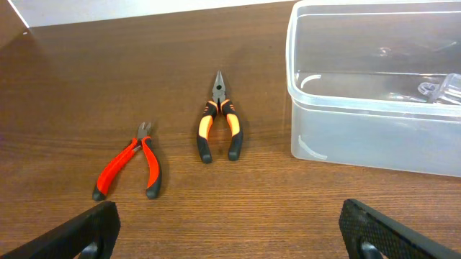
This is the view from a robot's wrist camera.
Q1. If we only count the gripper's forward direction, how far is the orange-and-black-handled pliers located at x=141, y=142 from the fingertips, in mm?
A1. Approximately 179 mm.

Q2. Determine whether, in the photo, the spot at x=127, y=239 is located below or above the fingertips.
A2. Below.

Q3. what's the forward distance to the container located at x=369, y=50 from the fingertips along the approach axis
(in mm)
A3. Approximately 264 mm.

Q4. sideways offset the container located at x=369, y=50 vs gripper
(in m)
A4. Right: 0.189 m.

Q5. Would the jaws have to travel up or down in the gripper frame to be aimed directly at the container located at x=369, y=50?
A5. Up.

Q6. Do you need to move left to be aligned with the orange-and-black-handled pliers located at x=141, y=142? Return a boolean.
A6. True

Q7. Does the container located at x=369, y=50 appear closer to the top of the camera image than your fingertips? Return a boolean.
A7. True.

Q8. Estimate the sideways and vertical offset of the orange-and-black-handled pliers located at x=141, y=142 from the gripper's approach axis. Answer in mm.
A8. Left: 110 mm, down: 68 mm.

